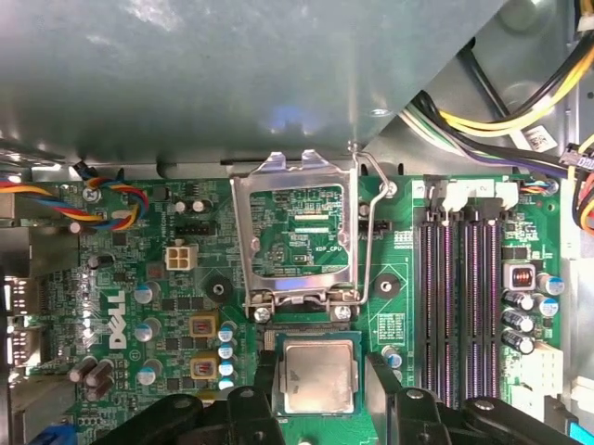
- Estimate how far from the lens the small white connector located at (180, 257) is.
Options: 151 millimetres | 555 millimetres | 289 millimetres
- 151 millimetres
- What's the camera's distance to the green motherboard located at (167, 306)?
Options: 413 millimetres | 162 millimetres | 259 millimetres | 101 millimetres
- 162 millimetres
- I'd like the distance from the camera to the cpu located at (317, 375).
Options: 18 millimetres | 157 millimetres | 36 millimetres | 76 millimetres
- 157 millimetres
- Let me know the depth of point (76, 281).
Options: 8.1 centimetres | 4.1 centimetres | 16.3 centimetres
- 16.3 centimetres
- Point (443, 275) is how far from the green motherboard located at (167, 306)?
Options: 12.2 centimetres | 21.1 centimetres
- 12.2 centimetres
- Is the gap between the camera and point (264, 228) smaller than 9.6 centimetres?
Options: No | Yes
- No
